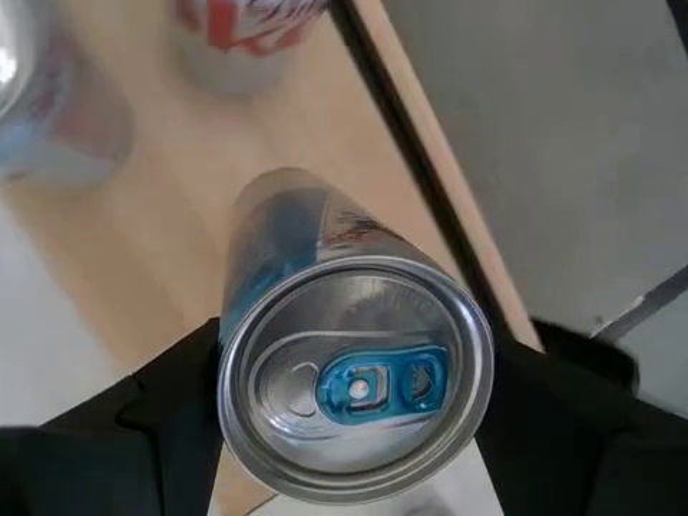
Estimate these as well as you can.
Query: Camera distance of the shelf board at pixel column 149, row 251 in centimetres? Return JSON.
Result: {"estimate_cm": 23.9}
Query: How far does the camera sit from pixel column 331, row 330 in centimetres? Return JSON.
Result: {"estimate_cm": 8.2}
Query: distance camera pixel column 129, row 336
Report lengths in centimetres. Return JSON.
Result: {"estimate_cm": 24.0}
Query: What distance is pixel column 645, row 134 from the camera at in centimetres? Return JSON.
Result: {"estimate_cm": 131.3}
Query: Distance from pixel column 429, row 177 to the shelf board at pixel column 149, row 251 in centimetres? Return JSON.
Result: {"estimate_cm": 16.5}
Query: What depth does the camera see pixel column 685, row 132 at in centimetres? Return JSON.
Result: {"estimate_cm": 134.5}
